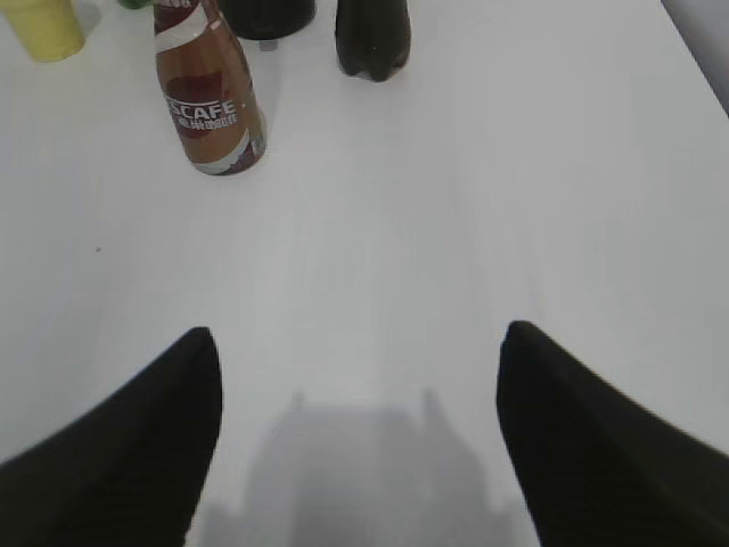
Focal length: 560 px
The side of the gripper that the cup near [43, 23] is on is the left.
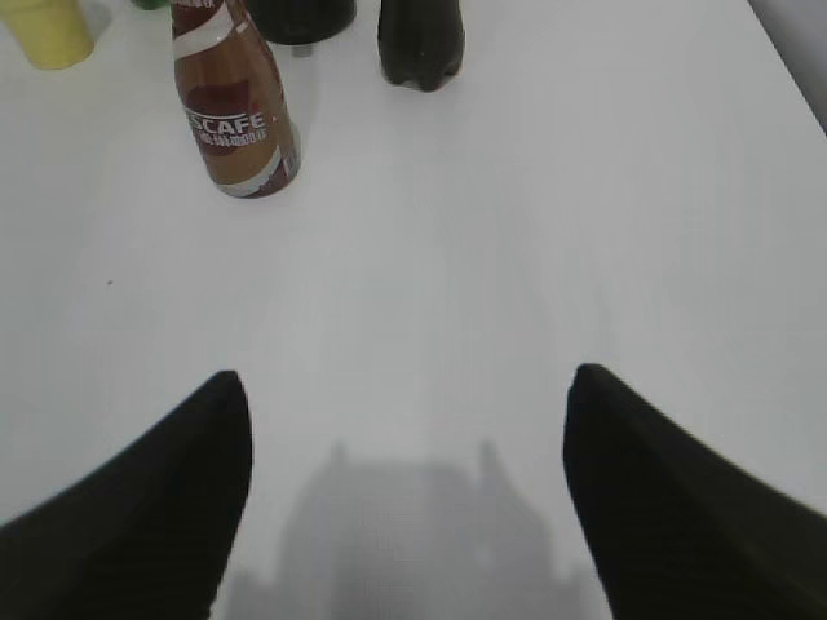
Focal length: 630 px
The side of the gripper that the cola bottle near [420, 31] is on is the right.
